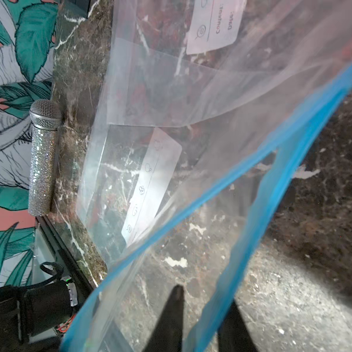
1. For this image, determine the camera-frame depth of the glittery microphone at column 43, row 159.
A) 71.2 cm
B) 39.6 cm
B
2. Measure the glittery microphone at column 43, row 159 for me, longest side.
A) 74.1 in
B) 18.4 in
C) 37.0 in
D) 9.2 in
D
